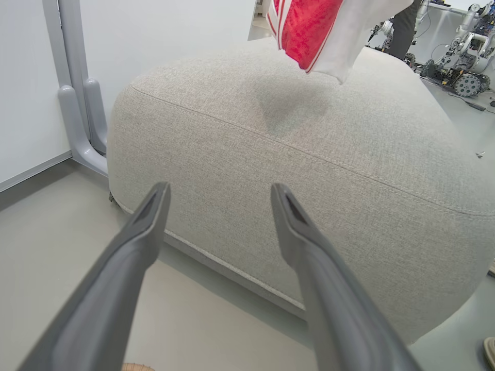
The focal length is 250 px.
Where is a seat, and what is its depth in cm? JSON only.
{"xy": [296, 154], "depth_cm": 28.5}
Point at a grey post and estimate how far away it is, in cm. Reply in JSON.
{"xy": [79, 102], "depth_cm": 58.5}
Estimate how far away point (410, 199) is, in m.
0.256
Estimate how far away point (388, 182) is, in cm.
26.3
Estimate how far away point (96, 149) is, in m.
0.672
